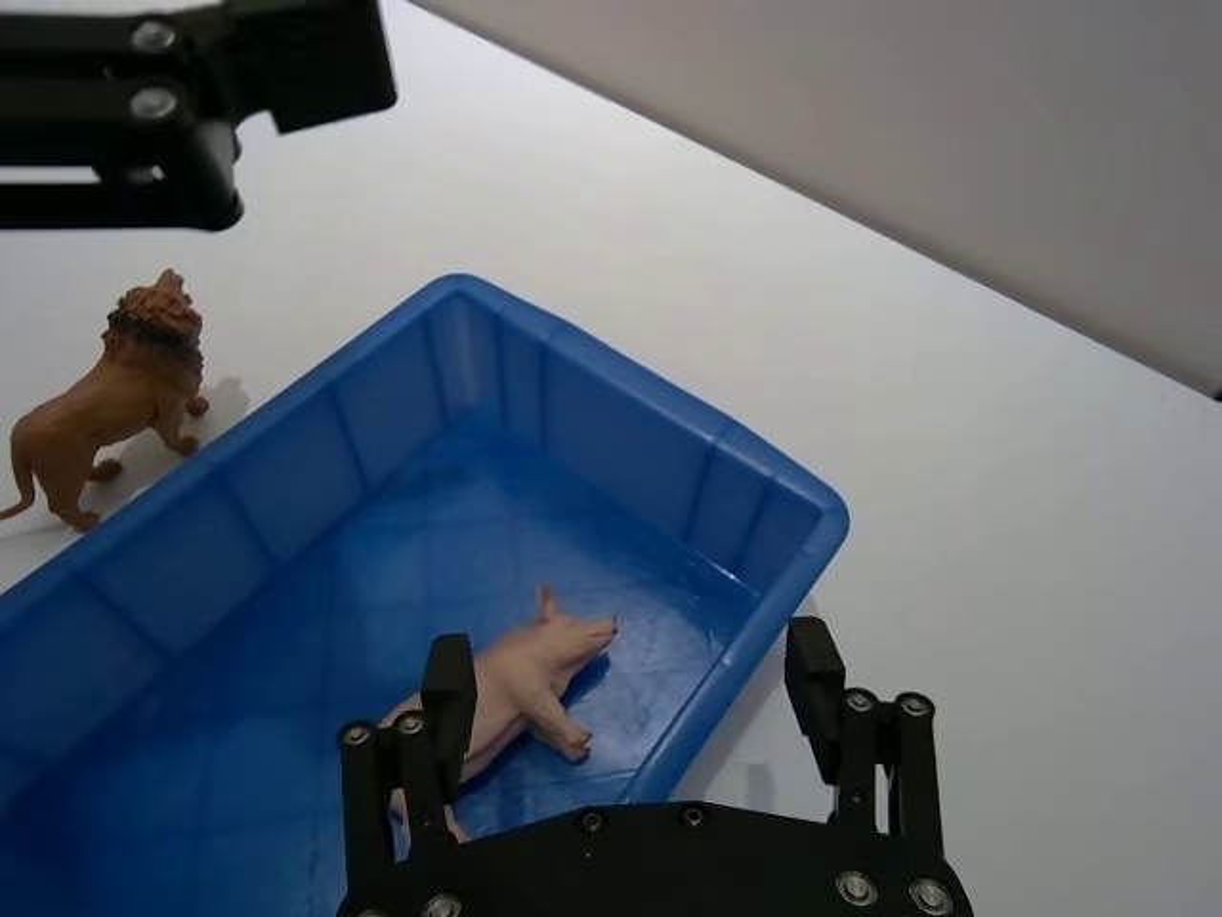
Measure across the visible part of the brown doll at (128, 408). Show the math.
Actual size ~ 9.0 cm
Edge pixels: (48, 505), (202, 320)
Apparent size = sqrt((202 - 48)**2 + (505 - 320)**2) = 241 px
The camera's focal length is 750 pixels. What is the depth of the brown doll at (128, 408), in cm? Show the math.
Depth = focal length * actual size / apparent size = 750 * 9.0 / 241 = 28.0 cm
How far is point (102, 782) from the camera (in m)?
0.24
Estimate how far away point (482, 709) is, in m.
0.24
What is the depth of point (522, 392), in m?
0.31
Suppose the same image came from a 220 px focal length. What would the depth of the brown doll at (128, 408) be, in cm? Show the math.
Depth = focal length * actual size / apparent size = 220 * 9.0 / 241 = 8.2 cm
